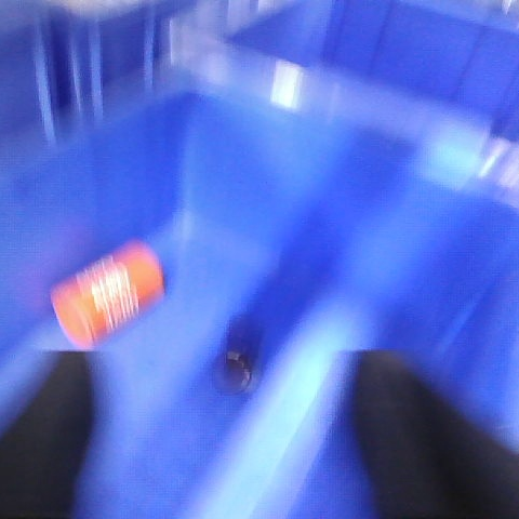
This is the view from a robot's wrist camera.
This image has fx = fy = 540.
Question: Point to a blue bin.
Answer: [386, 248]

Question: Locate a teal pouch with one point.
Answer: not found

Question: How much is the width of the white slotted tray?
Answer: not in the image

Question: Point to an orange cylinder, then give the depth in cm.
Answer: [107, 294], 39.8 cm

